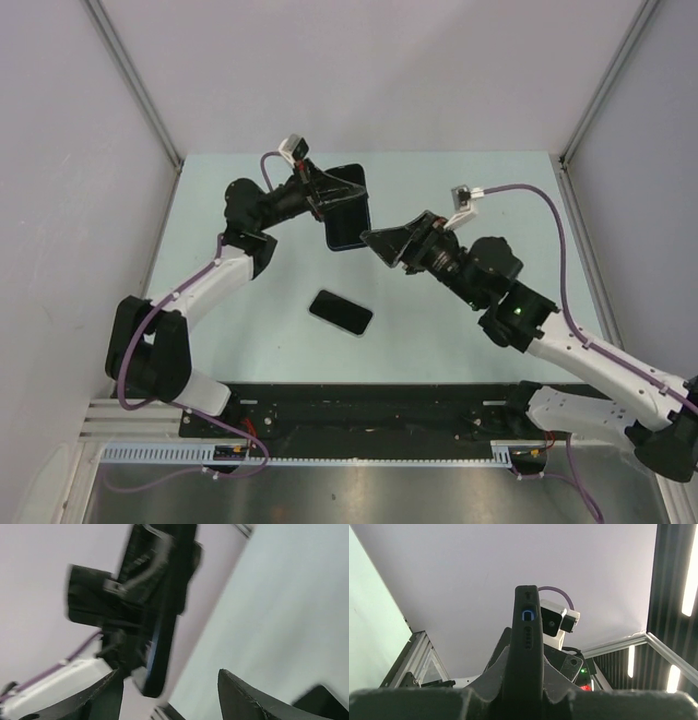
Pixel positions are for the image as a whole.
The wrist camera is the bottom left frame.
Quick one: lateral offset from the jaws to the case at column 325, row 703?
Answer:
For the case at column 325, row 703: 259mm right.
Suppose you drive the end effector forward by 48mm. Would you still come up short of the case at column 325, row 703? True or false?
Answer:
true
